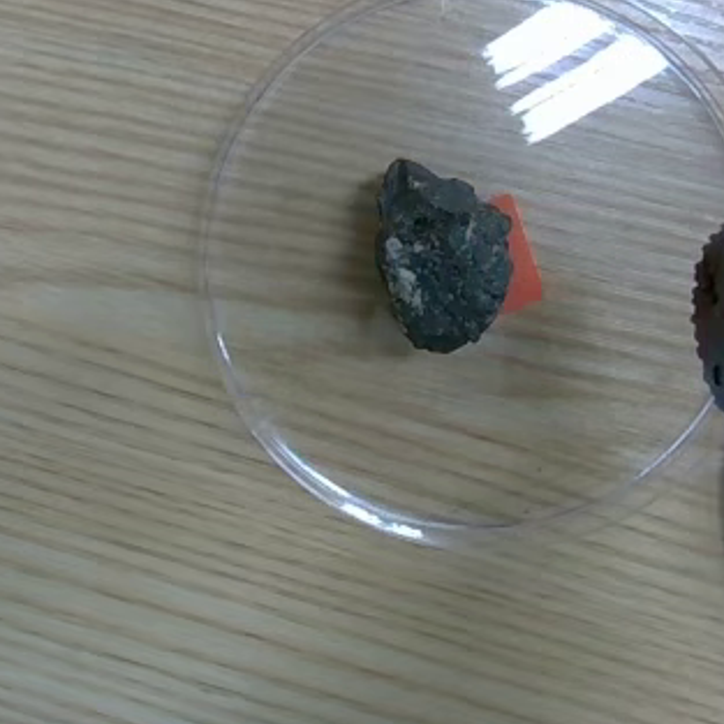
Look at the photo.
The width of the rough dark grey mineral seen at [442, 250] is 0.8 inches.
